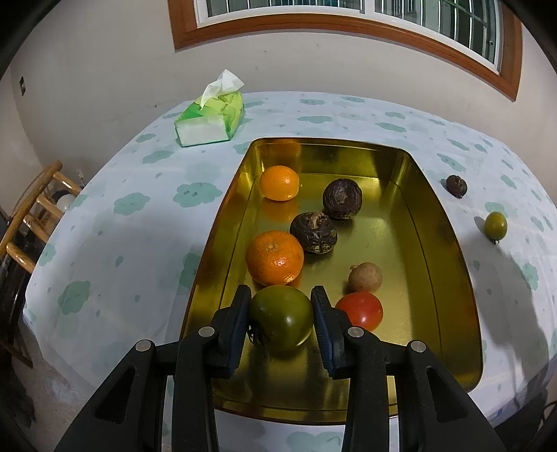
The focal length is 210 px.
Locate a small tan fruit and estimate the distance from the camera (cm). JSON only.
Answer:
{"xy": [366, 277], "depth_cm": 14.1}

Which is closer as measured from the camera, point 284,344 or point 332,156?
point 284,344

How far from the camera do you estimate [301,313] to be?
101 mm

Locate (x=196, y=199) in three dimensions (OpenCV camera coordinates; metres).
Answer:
(-0.097, -0.041, 0.233)

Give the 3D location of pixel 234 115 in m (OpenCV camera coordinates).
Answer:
(-0.075, -0.200, 0.312)

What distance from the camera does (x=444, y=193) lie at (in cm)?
22.5

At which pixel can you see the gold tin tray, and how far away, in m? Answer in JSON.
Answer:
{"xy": [439, 223], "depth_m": 0.143}

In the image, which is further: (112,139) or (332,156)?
(112,139)

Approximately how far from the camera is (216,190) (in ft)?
0.790

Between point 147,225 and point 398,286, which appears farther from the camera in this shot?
point 147,225

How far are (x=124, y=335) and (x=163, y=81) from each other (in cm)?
100.5

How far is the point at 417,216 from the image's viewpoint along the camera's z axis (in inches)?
7.22

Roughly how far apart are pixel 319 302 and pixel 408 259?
0.119 m

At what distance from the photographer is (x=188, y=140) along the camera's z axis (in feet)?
1.038

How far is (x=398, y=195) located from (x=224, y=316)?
224mm

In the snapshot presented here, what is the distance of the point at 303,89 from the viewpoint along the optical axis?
665 millimetres

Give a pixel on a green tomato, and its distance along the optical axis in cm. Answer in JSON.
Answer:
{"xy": [281, 318], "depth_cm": 9.8}

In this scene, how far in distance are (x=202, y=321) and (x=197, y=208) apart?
0.467 ft

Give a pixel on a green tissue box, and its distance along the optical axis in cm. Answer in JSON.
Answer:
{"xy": [210, 118], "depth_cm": 29.0}

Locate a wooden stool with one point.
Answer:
(31, 198)

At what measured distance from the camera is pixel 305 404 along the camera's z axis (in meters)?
0.106

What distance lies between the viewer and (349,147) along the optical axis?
0.687 feet

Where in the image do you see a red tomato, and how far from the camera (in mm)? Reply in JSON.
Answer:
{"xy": [360, 310], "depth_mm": 121}
